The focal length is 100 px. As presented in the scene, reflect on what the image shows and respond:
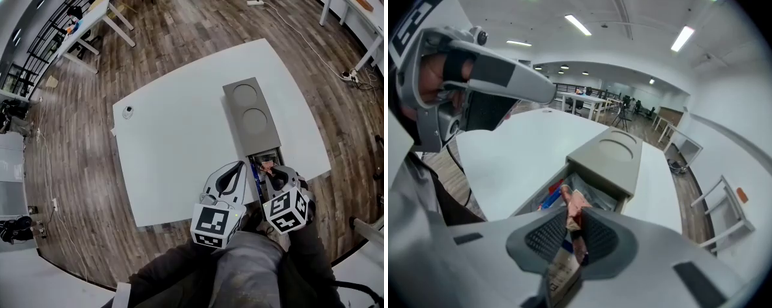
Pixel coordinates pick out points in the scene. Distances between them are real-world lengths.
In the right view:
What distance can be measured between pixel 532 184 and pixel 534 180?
1.1 centimetres

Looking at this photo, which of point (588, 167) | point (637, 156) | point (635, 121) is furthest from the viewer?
point (635, 121)

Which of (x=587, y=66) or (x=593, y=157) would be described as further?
(x=587, y=66)

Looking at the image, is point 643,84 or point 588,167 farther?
point 643,84

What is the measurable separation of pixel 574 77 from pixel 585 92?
3.955m

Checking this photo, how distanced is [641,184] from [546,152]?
10.74 inches

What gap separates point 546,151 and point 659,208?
0.322 meters

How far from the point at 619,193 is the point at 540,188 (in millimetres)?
112

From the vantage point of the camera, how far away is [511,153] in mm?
233

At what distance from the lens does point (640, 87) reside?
473.9cm

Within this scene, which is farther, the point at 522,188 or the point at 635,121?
the point at 635,121

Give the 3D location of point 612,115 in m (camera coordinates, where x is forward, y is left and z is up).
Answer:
(4.201, -1.438, 1.746)

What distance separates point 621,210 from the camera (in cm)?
11.1

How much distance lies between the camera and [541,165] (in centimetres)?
22.3

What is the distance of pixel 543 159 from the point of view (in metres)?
0.238

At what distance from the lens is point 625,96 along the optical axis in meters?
5.133

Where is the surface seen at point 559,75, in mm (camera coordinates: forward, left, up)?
(4830, 1156, 4534)

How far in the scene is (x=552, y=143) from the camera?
305mm

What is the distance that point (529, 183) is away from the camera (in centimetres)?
17.6

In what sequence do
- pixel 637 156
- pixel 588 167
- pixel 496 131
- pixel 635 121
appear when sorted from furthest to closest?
pixel 635 121
pixel 496 131
pixel 637 156
pixel 588 167

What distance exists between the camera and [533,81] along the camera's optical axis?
0.070 meters

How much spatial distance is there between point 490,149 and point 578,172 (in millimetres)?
273

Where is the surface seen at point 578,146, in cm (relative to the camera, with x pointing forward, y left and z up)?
(31.8, 0.6, 2.4)
